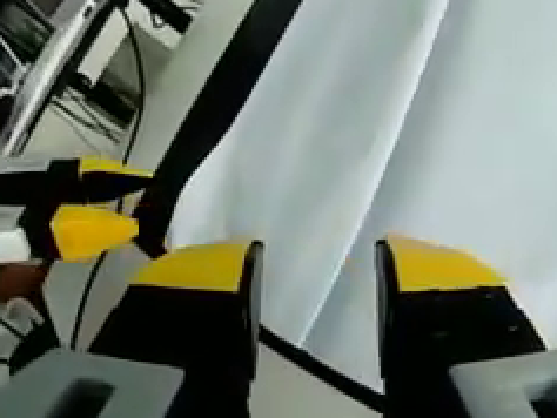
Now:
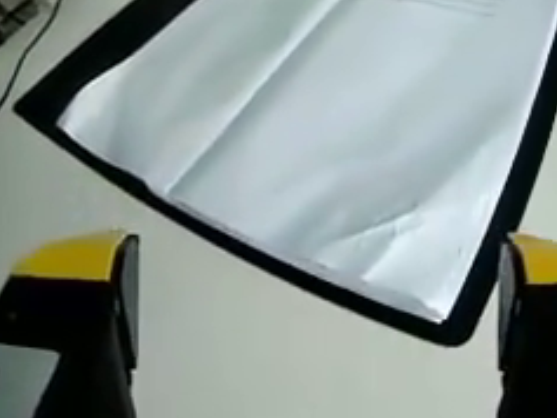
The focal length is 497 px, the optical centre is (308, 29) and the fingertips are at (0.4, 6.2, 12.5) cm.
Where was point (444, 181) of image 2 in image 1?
out of view
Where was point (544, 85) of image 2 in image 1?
out of view
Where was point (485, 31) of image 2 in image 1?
out of view
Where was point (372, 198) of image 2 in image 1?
out of view
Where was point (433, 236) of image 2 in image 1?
out of view
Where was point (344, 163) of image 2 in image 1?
out of view
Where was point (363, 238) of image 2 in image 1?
out of view
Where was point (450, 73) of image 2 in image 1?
out of view
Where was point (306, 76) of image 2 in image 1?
[472, 62]
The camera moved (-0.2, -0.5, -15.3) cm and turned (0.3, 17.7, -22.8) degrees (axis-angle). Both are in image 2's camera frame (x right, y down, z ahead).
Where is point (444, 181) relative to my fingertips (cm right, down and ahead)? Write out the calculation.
Match in image 1: out of view, so can't triangulate
Depth ≈ 24.7 cm
Right of the camera ≈ 7.2 cm
Down from the camera ≈ 8.0 cm
From the fingertips = (right, down, depth) − fingertips = (7.2, 8.0, 24.7) − (0.4, 6.2, 12.5) = (6.8, 1.8, 12.2) cm
Would closing now pinch that exact spot? no
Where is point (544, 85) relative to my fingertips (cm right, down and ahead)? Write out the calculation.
Match in image 1: out of view, so can't triangulate
Depth ≈ 29.3 cm
Right of the camera ≈ 15.1 cm
Down from the camera ≈ 3.6 cm
From the fingertips = (right, down, depth) − fingertips = (15.1, 3.6, 29.3) − (0.4, 6.2, 12.5) = (14.7, -2.6, 16.8) cm
Would closing now pinch that exact spot? no
